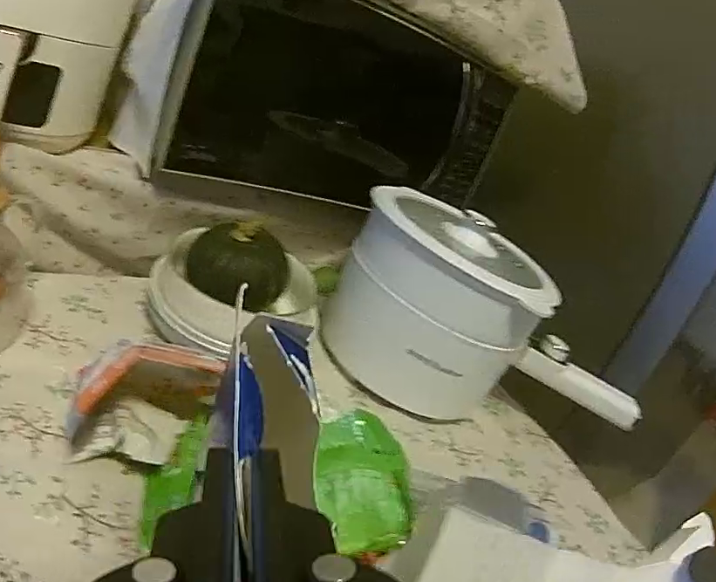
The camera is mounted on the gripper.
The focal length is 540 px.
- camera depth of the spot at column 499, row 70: 66.5 cm
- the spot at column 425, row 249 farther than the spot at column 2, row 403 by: 16.2 cm
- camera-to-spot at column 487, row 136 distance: 72.4 cm
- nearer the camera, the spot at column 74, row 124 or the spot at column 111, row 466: the spot at column 111, row 466
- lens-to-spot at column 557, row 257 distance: 84.1 cm
